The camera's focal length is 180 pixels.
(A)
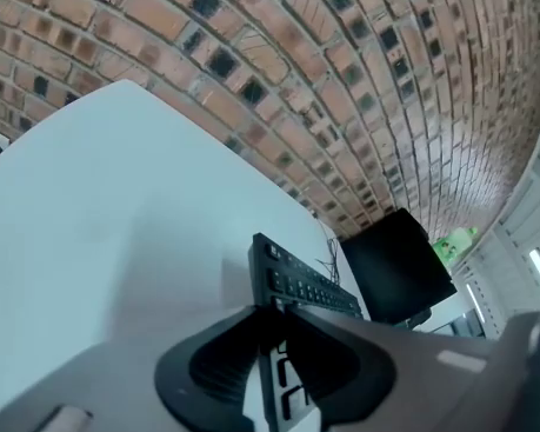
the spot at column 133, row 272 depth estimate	124 millimetres
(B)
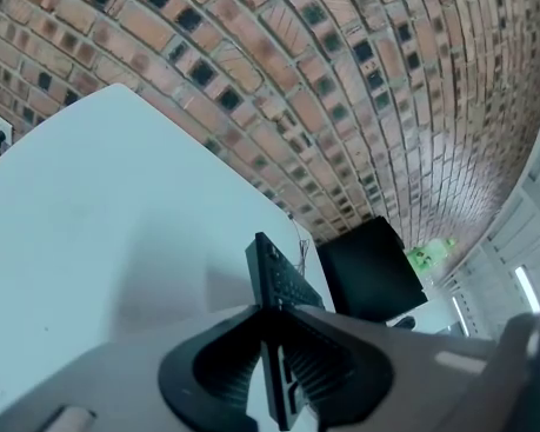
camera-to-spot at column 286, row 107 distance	366 millimetres
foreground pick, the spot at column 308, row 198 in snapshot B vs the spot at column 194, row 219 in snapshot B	the spot at column 194, row 219 in snapshot B
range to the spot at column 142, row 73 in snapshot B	252 millimetres
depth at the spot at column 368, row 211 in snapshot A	666 millimetres
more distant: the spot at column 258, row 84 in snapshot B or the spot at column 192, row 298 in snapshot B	the spot at column 258, row 84 in snapshot B
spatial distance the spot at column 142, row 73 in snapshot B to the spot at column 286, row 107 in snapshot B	313 millimetres
